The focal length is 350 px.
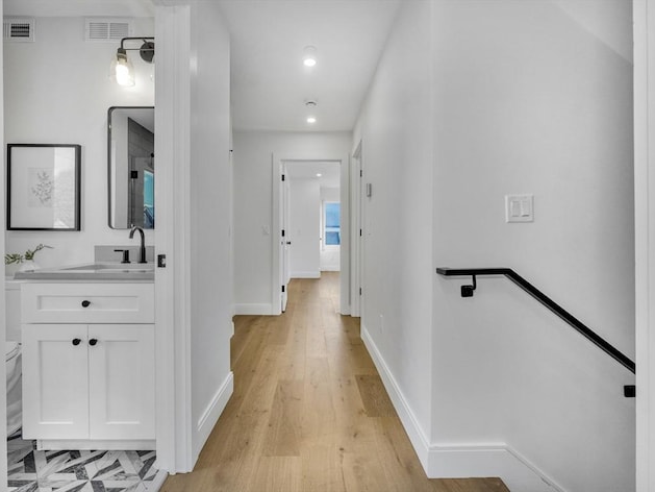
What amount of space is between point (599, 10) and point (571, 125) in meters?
0.49

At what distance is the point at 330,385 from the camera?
2414 millimetres

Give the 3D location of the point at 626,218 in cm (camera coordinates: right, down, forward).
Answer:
(125, -12, 148)

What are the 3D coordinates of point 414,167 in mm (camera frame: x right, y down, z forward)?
(430, -386, 1742)

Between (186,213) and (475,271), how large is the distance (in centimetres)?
124

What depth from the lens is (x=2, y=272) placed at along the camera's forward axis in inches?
25.9

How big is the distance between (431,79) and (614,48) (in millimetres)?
767

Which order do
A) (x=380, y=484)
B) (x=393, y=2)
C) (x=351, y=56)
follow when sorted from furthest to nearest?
1. (x=351, y=56)
2. (x=393, y=2)
3. (x=380, y=484)

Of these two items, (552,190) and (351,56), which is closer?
(552,190)

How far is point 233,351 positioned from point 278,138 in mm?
2685

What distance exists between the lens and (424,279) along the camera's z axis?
158cm

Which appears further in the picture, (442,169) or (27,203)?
(27,203)

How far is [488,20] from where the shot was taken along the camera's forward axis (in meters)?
1.48

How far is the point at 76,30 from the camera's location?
2171mm

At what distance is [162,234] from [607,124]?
6.28 ft

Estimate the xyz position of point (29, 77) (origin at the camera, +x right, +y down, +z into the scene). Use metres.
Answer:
(-1.83, -1.03, 2.17)

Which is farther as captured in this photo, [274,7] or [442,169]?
[274,7]

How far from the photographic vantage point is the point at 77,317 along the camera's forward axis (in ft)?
5.26

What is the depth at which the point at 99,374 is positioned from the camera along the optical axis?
1.60 m

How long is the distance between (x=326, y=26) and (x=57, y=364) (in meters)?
2.35

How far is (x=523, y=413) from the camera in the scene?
1.51 meters

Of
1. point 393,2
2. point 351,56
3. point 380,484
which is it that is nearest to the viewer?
point 380,484

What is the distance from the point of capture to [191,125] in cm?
153
